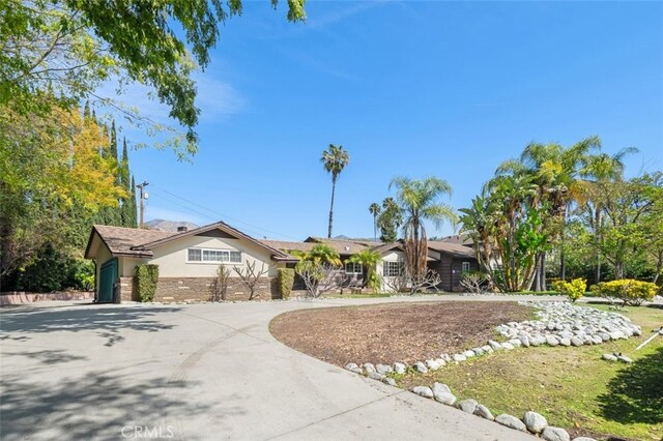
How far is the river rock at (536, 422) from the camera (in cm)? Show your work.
Edge pixels: (522, 421), (547, 421)
Physical size: about 24.8 cm
Size in the image = 547 - 522 = 25 px
Focal length: about 370 px
Depth = focal length * physical size / size in the image = 370 * 24.8 / 25 = 367.0 cm
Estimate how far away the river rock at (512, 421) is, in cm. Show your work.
Edge pixels: (494, 417), (526, 429)
Physical size: about 34.8 cm
Size in the image = sqrt((526 - 494)^2 + (429 - 417)^2) = 34 px
Depth = focal length * physical size / size in the image = 370 * 34.8 / 34 = 378.7 cm
